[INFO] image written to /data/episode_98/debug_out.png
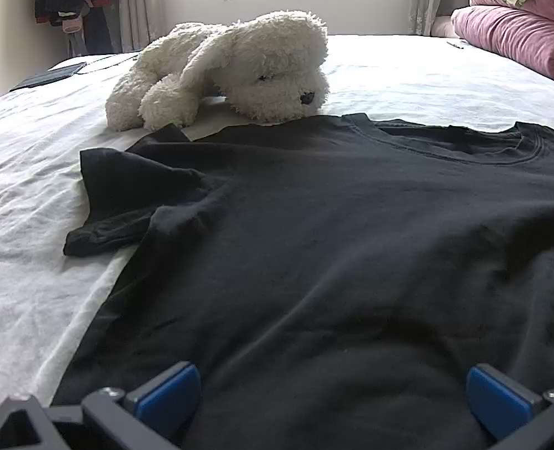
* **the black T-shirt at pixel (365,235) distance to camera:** 21.2 centimeters
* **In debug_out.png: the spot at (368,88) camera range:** 54.6 centimeters
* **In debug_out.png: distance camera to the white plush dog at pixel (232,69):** 40.7 centimeters
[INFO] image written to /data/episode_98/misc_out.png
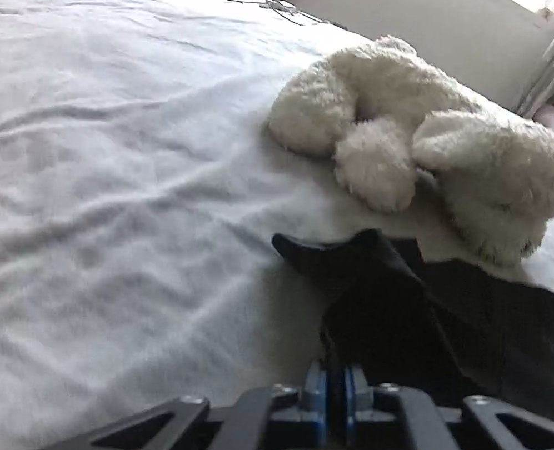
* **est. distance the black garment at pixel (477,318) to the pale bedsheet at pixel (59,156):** 28.6 centimeters
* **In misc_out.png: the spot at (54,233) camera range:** 18.9 centimeters
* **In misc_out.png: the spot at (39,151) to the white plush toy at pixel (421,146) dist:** 27.1 centimeters
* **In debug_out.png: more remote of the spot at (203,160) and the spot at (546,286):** The spot at (203,160)
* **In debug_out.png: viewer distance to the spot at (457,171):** 28.1 centimeters
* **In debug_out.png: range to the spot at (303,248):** 20.6 centimeters
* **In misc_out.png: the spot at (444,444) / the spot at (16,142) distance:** 29.2 centimeters
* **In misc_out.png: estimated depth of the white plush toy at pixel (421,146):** 29.8 centimeters
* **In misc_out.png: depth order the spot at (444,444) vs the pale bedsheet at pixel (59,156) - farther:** The pale bedsheet at pixel (59,156)
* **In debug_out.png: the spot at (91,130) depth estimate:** 48.1 centimeters
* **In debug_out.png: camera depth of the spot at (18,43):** 181.0 centimeters
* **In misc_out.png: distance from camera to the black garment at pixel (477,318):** 23.4 centimeters
